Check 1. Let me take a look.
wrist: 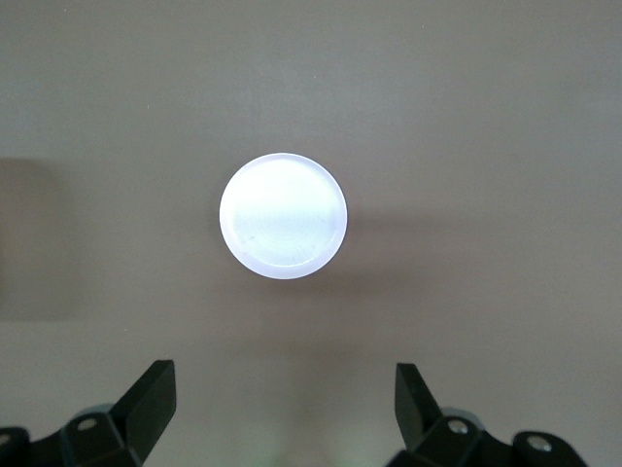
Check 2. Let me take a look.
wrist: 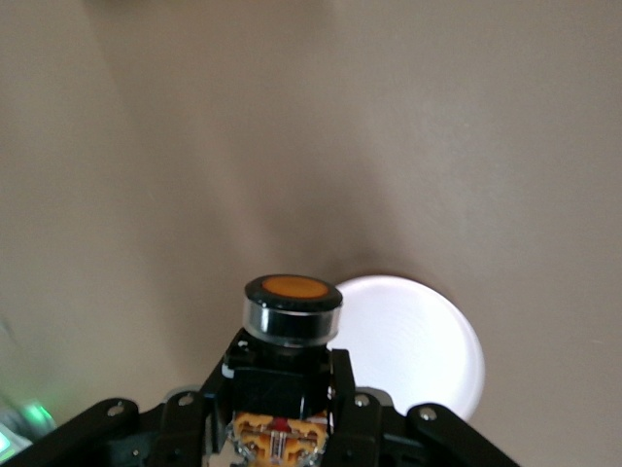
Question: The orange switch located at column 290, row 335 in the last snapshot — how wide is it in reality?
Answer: I'd estimate 33mm.

